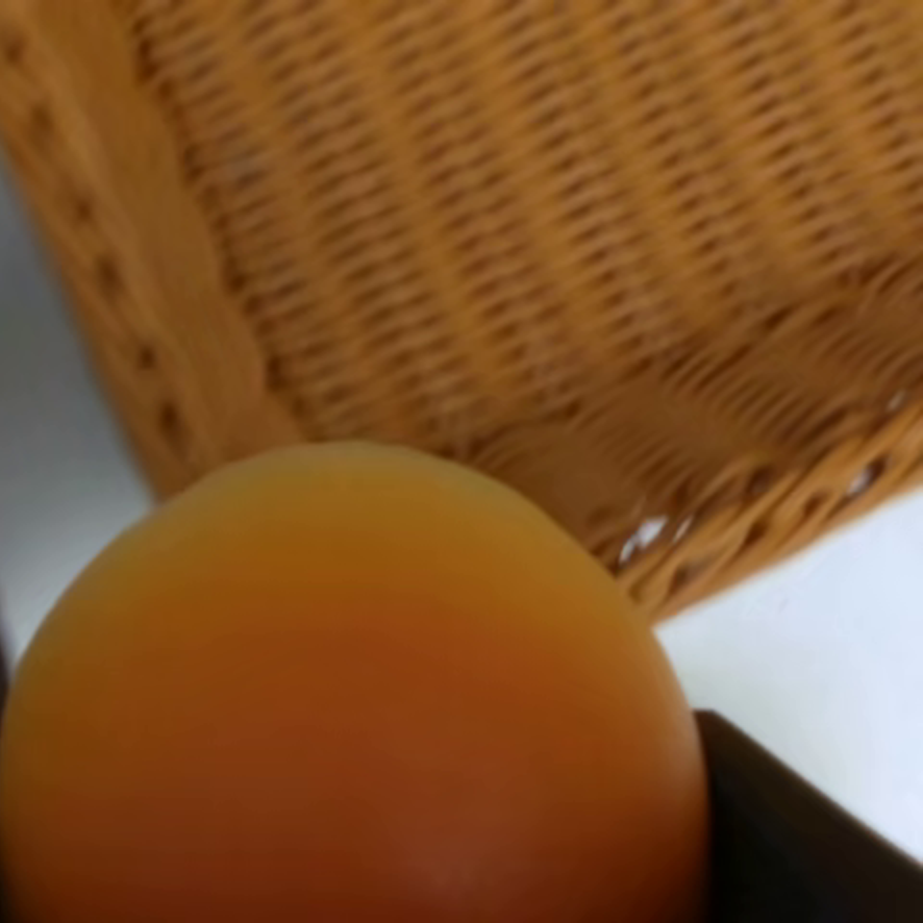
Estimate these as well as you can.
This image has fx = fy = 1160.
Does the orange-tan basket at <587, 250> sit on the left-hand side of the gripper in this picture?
no

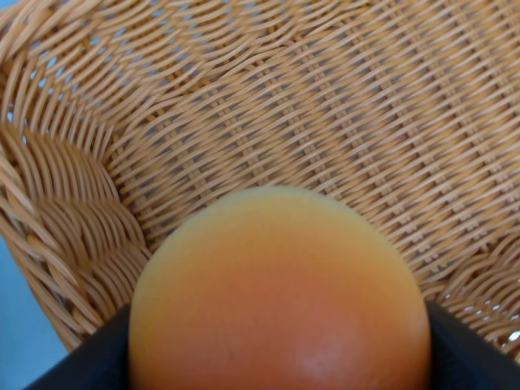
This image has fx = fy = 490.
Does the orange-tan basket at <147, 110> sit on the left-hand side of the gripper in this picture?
yes

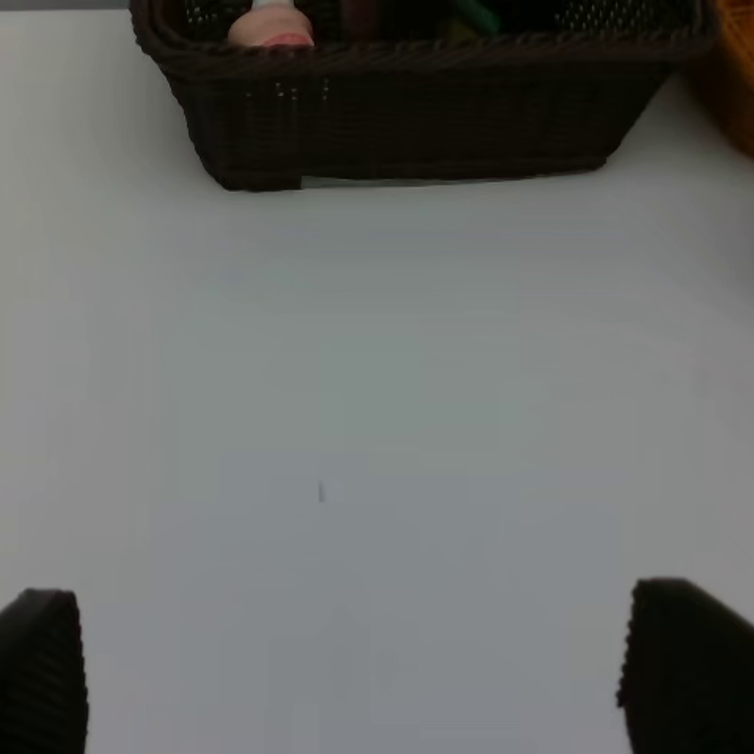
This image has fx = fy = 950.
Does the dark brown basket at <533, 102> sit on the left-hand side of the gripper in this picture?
no

